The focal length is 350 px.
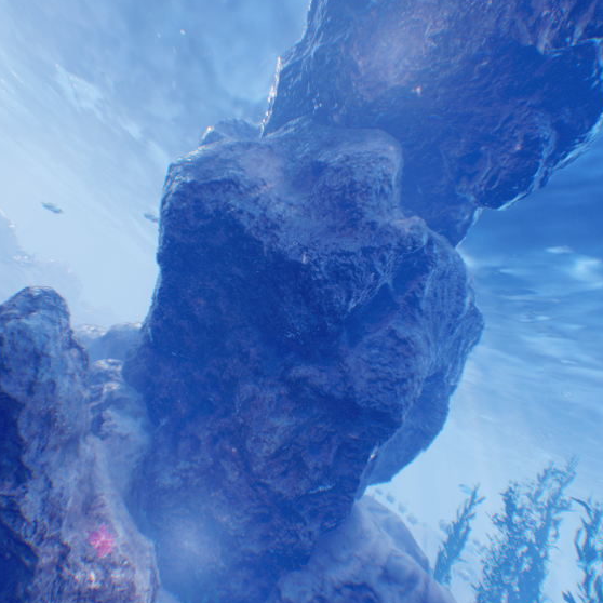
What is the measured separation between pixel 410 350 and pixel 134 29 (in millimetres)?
15613

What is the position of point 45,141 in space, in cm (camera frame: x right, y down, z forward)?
(-2447, -1542, 3255)

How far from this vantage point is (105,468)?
19.1ft

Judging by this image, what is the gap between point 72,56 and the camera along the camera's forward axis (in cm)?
1713

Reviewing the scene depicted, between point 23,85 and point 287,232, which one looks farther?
point 23,85

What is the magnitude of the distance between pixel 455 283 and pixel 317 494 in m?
5.88

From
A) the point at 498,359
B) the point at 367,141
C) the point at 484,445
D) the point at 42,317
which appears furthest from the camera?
the point at 484,445

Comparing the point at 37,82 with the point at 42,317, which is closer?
the point at 42,317

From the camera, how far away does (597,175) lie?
27.7 feet

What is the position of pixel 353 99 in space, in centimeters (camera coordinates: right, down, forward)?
(114, -438, 733)

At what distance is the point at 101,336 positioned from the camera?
11729 mm

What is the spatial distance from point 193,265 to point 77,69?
18.6 meters

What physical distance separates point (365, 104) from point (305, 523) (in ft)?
28.2

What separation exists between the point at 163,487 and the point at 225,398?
2002mm

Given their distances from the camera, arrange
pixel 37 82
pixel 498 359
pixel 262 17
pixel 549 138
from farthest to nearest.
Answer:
1. pixel 37 82
2. pixel 498 359
3. pixel 262 17
4. pixel 549 138

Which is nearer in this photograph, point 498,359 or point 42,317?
point 42,317

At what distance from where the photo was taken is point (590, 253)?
10.4m

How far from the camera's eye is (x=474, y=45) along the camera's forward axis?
231 inches

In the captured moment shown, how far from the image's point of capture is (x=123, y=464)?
6.44 metres

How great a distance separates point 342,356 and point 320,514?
3067mm

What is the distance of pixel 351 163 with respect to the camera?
7.36 meters

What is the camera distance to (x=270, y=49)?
10449mm

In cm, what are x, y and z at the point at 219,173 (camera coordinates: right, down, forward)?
(-172, -272, 722)
